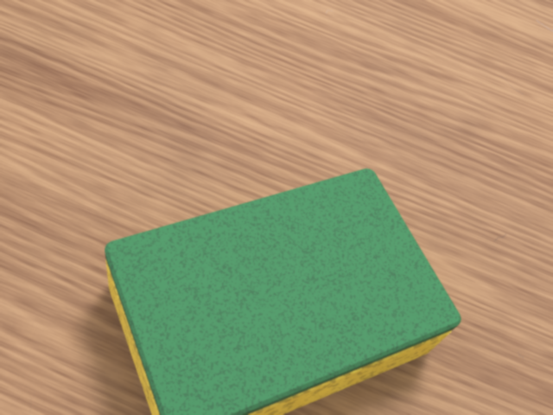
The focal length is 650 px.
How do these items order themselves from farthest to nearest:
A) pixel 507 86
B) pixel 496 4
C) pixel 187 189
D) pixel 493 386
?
pixel 496 4 → pixel 507 86 → pixel 187 189 → pixel 493 386

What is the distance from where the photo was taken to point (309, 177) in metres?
0.266

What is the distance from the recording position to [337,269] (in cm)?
21.1

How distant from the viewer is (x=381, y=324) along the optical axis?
20.3 centimetres

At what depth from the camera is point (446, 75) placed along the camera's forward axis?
31.2 cm

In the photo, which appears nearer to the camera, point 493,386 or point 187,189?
point 493,386

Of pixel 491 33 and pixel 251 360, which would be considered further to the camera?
pixel 491 33

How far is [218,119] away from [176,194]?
0.139 feet

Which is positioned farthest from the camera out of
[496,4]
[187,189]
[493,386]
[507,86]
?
[496,4]

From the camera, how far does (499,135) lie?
0.975 ft

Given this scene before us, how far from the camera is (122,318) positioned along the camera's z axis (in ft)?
0.682

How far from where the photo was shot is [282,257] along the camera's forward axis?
0.688 feet

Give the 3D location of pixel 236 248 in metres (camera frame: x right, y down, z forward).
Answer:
(-0.013, 0.013, 0.209)

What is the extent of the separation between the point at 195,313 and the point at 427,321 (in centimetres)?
7.4

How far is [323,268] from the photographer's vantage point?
8.28 inches

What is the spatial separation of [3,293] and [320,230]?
0.109 meters

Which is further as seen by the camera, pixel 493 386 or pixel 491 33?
pixel 491 33

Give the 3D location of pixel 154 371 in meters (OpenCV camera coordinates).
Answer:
(-0.035, 0.047, 0.183)

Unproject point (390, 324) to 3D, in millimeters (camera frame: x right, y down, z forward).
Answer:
(36, 37, 204)

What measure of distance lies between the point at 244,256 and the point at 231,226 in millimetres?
12

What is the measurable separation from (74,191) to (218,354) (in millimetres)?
94

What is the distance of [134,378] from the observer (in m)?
0.211

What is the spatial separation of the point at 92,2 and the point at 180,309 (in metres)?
0.172
